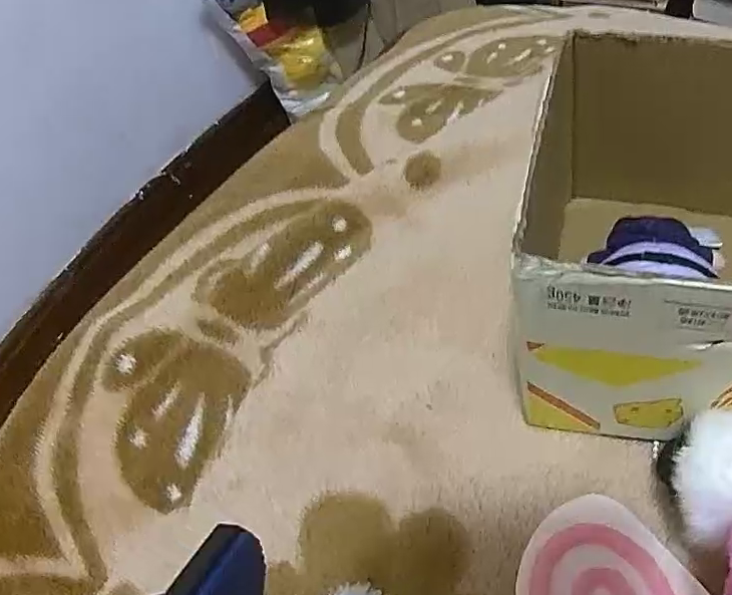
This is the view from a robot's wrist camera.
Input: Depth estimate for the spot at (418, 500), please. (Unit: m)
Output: I'd estimate 0.245 m.
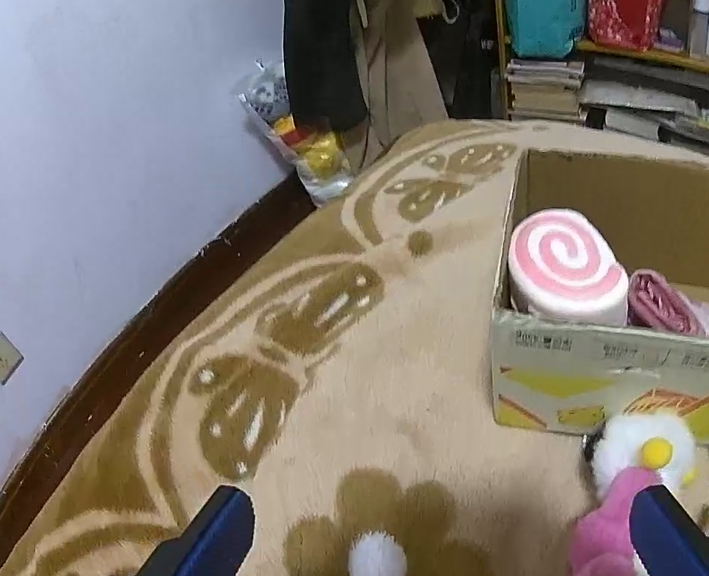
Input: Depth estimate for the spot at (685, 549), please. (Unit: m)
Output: I'd estimate 0.060 m.
